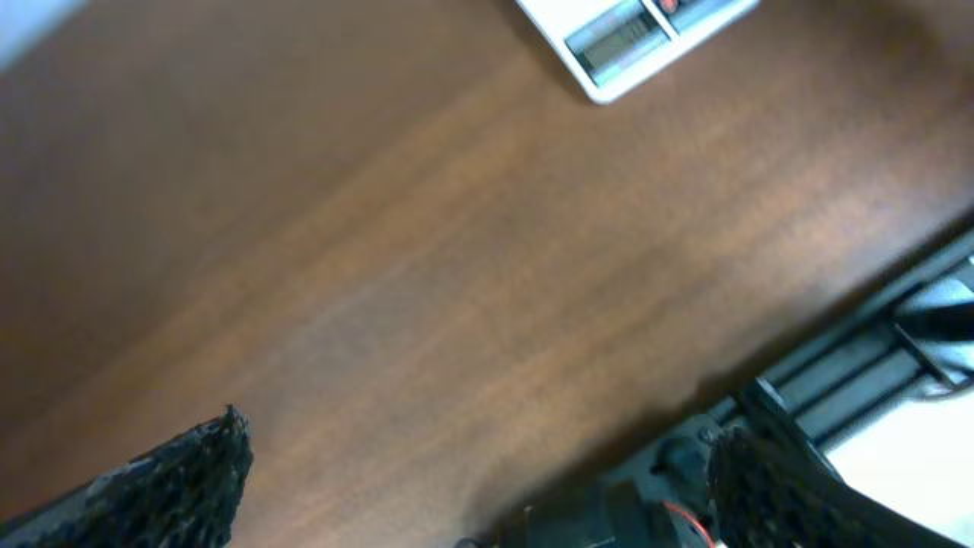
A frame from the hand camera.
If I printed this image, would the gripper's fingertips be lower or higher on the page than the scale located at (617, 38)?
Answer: lower
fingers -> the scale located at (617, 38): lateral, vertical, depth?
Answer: 0.102m to the right / 0.069m up / 0.359m forward
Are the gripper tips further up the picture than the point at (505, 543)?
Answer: yes
